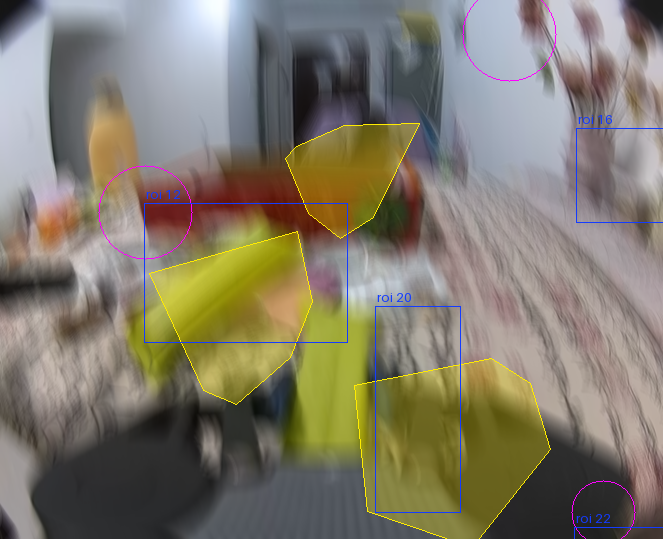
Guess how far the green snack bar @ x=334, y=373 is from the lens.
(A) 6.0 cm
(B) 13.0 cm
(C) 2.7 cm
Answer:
B
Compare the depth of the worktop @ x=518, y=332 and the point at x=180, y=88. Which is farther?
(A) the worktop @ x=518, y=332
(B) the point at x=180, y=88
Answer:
B
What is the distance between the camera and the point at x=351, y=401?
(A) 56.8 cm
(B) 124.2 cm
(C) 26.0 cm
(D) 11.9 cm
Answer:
D
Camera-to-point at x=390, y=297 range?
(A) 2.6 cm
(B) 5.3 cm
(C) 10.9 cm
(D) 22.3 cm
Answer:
D
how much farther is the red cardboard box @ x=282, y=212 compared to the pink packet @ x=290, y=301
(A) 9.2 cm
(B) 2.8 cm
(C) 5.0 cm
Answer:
A
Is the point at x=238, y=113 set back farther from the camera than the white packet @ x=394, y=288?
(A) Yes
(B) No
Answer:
A
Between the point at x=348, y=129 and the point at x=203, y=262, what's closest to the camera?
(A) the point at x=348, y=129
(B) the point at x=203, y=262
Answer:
B
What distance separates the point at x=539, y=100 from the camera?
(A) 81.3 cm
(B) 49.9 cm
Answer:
A
